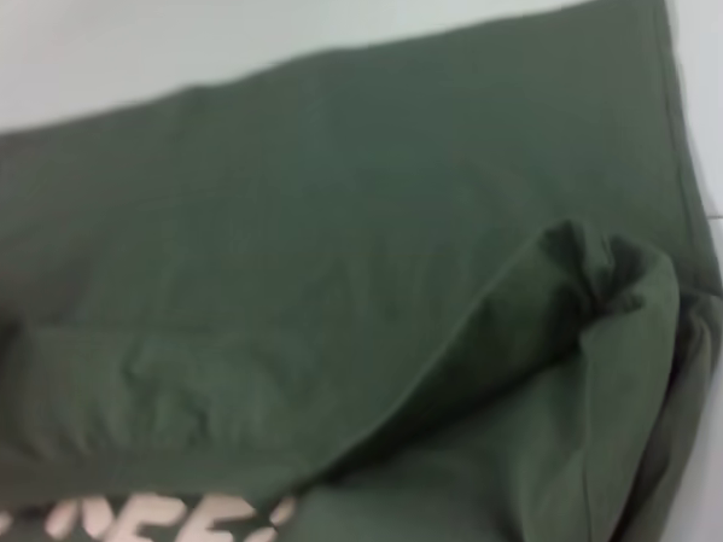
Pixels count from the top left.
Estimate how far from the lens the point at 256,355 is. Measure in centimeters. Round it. 36
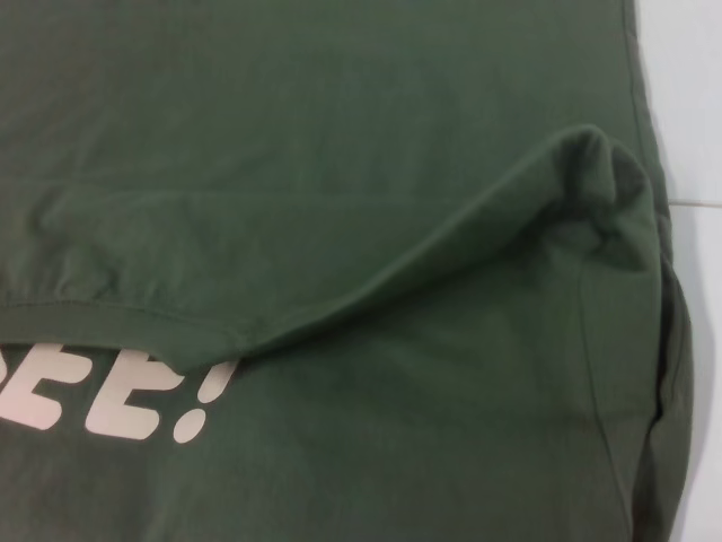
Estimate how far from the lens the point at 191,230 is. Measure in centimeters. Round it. 31
